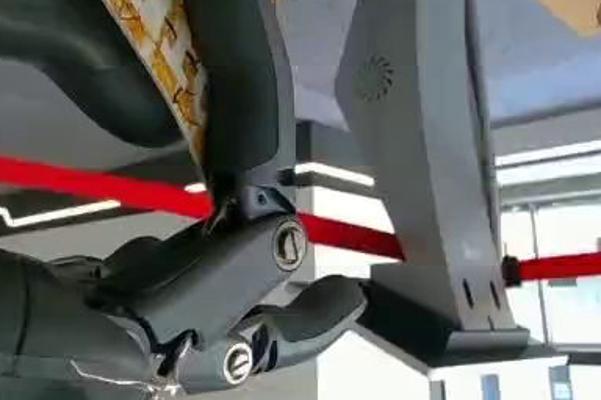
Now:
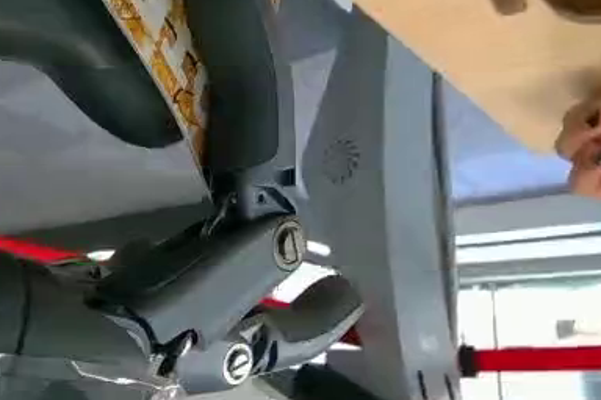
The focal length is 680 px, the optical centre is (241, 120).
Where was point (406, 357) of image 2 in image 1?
[450, 266]
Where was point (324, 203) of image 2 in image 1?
[361, 126]
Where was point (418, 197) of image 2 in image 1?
[455, 110]
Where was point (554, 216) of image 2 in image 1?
[594, 131]
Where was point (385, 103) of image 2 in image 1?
[417, 17]
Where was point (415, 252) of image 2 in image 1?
[454, 164]
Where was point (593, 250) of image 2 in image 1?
out of view
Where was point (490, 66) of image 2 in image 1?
out of view
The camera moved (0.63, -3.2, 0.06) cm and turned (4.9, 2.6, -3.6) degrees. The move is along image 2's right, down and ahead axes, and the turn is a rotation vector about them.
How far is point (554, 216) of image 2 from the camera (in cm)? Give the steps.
Same point in image 1: (594, 131)
Lens distortion: small
With the camera's turn undone = (594, 131) rotated by (-4.9, -2.6, 3.6) degrees = (555, 209)
Parallax in y = 209 − 216 = -7 px, too small to triangulate
Estimated depth ≈ 321.4 cm
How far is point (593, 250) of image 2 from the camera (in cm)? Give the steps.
Same point in image 1: out of view, so can't triangulate
Estimated depth ≈ 341.9 cm
